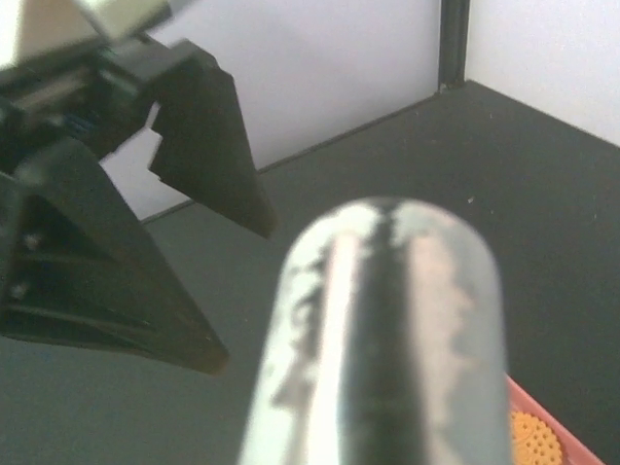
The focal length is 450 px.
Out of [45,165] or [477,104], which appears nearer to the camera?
[45,165]

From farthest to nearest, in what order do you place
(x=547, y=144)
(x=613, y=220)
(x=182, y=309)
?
(x=547, y=144) > (x=613, y=220) > (x=182, y=309)

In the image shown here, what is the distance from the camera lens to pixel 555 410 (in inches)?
10.91

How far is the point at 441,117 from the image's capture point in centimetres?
56.4

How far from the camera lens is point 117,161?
502mm

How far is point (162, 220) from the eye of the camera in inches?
19.55

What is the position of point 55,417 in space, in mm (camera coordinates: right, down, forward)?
(-185, 135, 342)

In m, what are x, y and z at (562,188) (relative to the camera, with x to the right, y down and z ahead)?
(0.259, -0.045, 0.431)

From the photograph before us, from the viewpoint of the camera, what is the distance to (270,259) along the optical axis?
0.424 meters

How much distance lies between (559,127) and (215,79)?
1.538 feet

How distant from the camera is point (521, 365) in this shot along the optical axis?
304mm

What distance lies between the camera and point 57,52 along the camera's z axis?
14.0cm

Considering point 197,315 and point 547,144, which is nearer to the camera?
point 197,315

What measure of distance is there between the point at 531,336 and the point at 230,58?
405mm

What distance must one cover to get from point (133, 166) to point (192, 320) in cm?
39.8

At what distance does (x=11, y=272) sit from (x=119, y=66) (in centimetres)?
7.4

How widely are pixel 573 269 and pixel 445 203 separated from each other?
13.5 cm

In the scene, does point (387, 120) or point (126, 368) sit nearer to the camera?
point (126, 368)

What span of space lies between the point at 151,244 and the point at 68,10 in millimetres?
77

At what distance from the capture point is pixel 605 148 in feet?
1.530

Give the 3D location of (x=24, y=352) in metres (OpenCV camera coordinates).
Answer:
(-0.236, 0.100, 0.392)

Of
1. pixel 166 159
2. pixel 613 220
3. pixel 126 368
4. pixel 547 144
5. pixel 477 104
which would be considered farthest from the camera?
pixel 477 104

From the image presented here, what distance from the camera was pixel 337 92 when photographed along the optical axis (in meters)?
0.586
